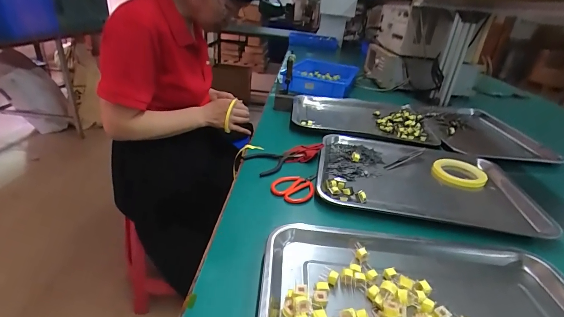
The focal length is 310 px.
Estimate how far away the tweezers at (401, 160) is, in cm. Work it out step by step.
Opposite edges: (385, 169), (424, 149)
Real size across the line of sight: about 10.2 cm
Apparent size = sqrt((424 - 385)^2 + (169 - 149)^2) = 44 px
Distance from the camera = focal length * real size / apparent size = 310 * 10.2 / 44 = 71.9 cm
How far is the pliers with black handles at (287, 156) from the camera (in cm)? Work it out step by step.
Opposite edges: (243, 159), (323, 145)
Real size across the line of sight: about 16.7 cm
Apparent size = sqrt((323 - 243)^2 + (159 - 145)^2) = 81 px
Distance from the camera = focal length * real size / apparent size = 310 * 16.7 / 81 = 63.9 cm
